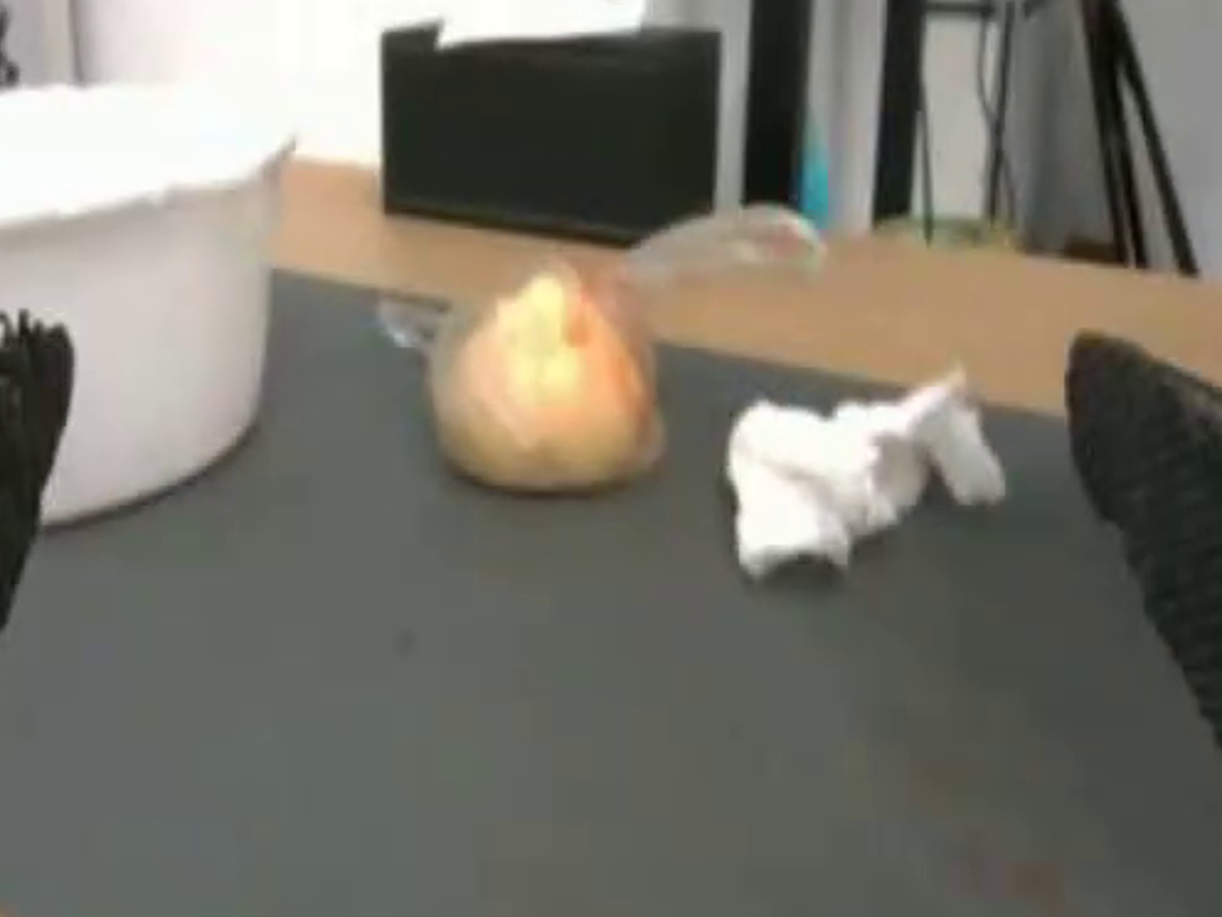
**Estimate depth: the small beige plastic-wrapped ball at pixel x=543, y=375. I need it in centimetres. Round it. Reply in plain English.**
The camera is 43 centimeters from the small beige plastic-wrapped ball at pixel x=543, y=375.

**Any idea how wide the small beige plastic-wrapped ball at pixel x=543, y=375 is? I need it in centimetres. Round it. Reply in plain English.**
8 centimeters or so.

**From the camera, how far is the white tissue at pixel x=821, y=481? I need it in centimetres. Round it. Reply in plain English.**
I'd estimate 41 centimeters.

